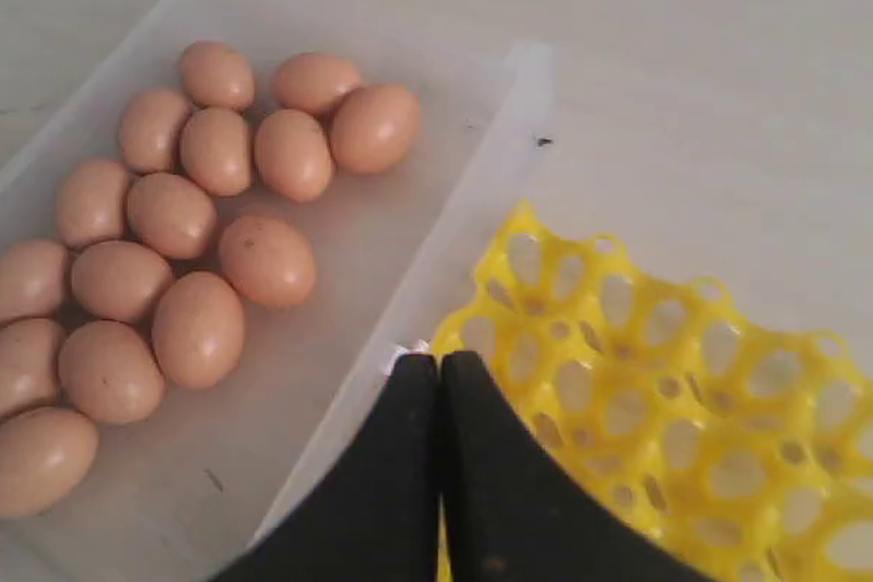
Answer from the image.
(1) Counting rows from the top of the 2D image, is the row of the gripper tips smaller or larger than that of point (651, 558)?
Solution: The row number is smaller for the gripper tips.
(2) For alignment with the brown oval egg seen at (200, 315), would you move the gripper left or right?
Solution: Easy: left.
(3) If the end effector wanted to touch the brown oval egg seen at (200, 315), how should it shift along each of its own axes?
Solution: Go 0.106 m to the left, 0.094 m down and 0.203 m forward.
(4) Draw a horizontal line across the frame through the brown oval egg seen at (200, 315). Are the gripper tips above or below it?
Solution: In the frame, the gripper tips are below the brown oval egg seen at (200, 315).
